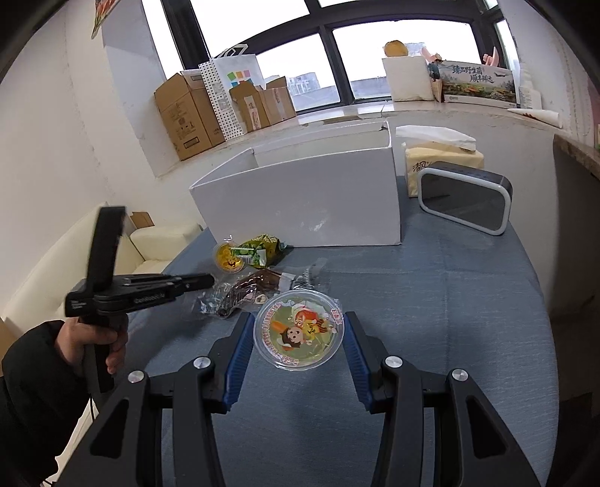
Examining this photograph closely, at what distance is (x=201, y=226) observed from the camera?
36.36 inches

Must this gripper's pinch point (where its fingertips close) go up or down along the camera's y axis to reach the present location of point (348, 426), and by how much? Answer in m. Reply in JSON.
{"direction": "down", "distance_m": 0.082}

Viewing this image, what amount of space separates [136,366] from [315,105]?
117.2 cm

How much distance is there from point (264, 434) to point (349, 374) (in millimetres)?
83

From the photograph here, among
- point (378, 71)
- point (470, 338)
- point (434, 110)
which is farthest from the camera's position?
point (378, 71)

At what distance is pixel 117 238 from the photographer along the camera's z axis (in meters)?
0.166

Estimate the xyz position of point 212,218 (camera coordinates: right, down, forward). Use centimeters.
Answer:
(-12.7, -6.1, 33.3)

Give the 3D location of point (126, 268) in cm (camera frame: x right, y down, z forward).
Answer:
(-97.1, 5.3, 106.4)

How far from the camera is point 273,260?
0.301 m

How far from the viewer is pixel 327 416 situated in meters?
0.140

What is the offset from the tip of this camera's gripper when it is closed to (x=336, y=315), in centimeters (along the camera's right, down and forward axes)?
(1.9, -0.8, -1.6)

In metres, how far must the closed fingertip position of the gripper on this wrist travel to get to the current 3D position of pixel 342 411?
0.082

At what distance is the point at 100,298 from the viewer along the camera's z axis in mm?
146

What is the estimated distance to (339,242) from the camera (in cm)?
28.7

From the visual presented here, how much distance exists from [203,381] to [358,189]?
224mm

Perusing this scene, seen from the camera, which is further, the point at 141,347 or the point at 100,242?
the point at 141,347

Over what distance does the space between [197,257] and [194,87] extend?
78.5 cm

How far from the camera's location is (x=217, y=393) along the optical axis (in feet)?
0.209

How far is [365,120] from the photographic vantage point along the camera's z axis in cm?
43.4

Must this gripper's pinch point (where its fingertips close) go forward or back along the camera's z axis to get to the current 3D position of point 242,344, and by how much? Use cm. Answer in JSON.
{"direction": "back", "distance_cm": 3.6}

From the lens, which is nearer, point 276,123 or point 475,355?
point 475,355

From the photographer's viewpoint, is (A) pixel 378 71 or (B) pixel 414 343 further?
(A) pixel 378 71

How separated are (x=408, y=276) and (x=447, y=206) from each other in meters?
0.131

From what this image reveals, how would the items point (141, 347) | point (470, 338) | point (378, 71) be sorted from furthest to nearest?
point (378, 71)
point (141, 347)
point (470, 338)

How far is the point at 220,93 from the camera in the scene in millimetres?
733

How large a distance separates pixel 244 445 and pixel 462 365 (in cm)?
18.0

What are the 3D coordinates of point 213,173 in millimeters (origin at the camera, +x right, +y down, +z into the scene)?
(-141, -146, 359)
